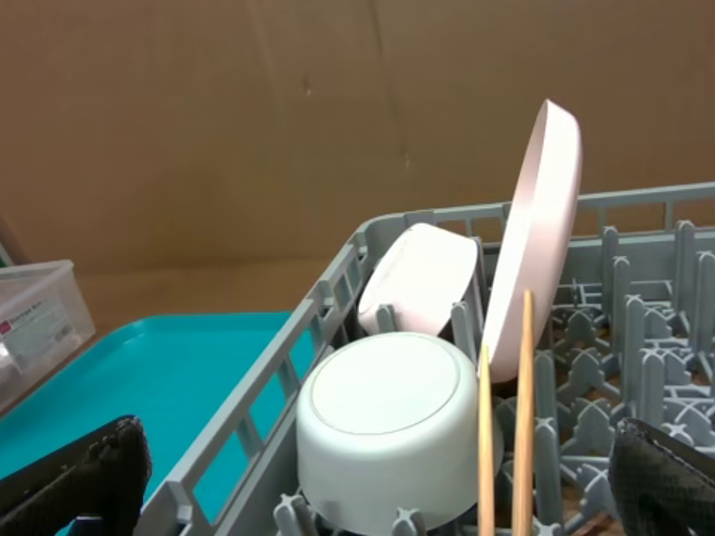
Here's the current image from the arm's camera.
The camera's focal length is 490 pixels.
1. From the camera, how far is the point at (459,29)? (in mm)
510 millimetres
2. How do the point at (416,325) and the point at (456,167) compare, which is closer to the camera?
the point at (416,325)
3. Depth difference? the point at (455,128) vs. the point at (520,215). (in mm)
179 millimetres
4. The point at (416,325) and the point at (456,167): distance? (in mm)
289 millimetres
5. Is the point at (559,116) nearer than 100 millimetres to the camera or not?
nope
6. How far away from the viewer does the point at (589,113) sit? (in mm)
506 millimetres
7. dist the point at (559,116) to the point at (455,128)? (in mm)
317 millimetres
